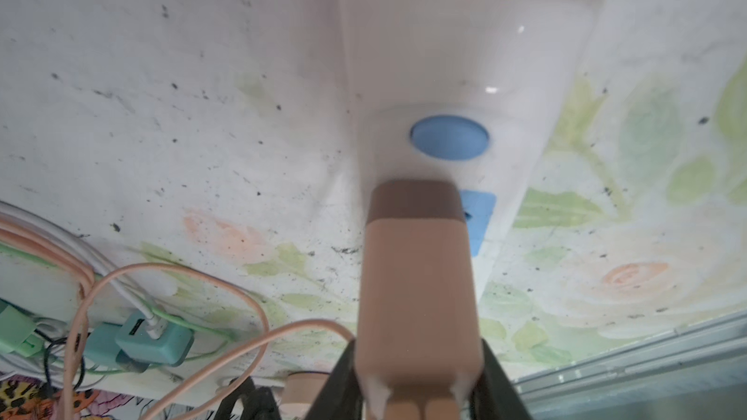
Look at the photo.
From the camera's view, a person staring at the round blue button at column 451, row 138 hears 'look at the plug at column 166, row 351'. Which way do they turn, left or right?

left

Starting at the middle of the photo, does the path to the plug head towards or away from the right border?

away from

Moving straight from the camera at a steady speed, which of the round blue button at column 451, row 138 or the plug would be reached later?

the plug

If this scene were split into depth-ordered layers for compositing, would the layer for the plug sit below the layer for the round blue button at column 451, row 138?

yes

